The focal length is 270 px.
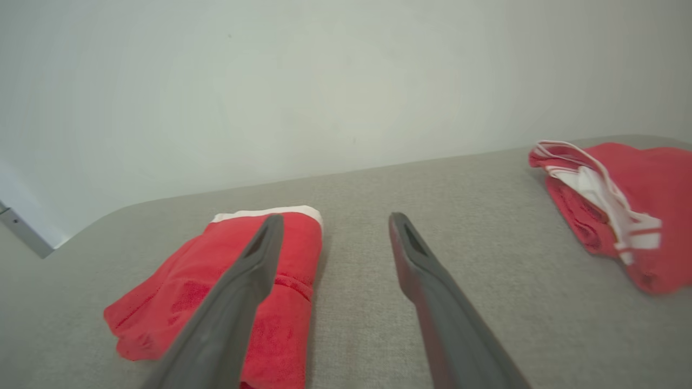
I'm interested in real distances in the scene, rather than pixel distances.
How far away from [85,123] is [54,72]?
0.412ft

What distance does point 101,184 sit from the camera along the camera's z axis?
2.458ft

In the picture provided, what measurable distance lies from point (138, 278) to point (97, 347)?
8.9 cm

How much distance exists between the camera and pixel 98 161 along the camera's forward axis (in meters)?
0.709

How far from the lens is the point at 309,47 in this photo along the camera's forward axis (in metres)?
0.484

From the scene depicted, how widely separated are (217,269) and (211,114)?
49.3 centimetres

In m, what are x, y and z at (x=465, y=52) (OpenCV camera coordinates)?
(0.204, -0.279, 0.447)

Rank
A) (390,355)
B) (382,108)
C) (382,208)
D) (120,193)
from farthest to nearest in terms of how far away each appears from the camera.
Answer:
1. (120,193)
2. (382,108)
3. (382,208)
4. (390,355)

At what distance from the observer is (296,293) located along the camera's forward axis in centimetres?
20.5

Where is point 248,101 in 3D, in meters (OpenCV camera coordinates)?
(-0.204, -0.240, 0.555)

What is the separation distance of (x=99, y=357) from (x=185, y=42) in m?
0.556

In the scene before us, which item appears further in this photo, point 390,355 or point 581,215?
point 581,215

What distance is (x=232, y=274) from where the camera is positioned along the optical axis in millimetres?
80

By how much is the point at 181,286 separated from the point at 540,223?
0.313 m

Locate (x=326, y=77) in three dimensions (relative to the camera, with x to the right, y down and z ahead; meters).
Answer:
(-0.037, -0.264, 0.506)

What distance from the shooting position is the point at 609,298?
0.577 ft

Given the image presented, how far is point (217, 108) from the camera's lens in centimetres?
57.5

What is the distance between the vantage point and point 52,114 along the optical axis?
25.67 inches

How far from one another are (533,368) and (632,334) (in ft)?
0.225

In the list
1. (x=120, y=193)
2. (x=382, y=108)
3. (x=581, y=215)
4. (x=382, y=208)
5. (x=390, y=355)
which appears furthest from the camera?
(x=120, y=193)

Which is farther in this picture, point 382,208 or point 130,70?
point 130,70

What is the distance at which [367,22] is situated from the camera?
0.449 meters
